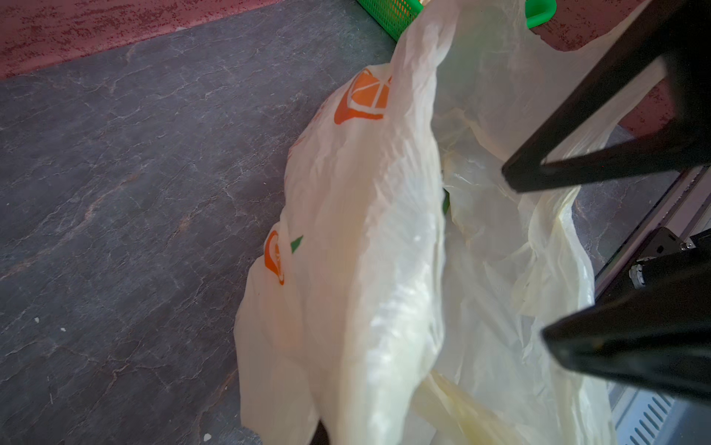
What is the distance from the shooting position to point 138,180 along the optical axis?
12.97 inches

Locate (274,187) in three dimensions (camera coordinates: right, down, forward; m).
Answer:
(-0.108, -0.043, 0.346)

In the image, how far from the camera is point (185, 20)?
0.470 metres

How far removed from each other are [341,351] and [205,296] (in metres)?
0.277

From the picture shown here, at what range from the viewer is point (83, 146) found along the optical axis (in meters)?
0.341

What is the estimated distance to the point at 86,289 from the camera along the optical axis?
0.273 metres

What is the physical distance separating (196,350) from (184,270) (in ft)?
0.278

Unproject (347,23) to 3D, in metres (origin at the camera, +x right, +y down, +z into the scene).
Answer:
(-0.011, -0.373, 0.507)

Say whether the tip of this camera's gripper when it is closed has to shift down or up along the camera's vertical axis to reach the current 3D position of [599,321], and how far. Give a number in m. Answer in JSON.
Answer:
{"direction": "up", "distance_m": 0.030}

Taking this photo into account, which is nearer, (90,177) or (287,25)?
(90,177)

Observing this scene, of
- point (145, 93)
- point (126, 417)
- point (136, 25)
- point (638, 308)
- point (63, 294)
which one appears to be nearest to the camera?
point (638, 308)

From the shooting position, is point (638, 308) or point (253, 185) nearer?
point (638, 308)

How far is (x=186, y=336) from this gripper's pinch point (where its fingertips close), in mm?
254

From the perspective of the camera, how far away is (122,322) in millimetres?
264

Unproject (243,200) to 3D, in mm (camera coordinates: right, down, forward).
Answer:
(-145, -25, 333)

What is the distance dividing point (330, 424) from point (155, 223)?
347 millimetres

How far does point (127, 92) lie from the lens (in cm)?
38.4

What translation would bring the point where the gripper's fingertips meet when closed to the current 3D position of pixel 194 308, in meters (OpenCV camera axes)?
(-0.174, 0.040, 0.182)

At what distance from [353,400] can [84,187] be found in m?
0.436

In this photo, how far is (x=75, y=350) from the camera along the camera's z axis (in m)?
0.250

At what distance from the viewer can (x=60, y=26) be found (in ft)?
1.265

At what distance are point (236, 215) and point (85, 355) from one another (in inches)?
7.55

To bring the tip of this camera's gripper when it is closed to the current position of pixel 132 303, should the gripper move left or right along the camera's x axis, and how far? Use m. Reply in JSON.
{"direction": "left", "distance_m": 0.240}

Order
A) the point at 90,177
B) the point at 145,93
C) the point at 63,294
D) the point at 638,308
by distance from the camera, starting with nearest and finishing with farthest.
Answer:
the point at 638,308 → the point at 63,294 → the point at 90,177 → the point at 145,93

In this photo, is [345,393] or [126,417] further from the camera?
[126,417]

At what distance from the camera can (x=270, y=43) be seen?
46.1 centimetres

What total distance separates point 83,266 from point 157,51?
1.141 ft
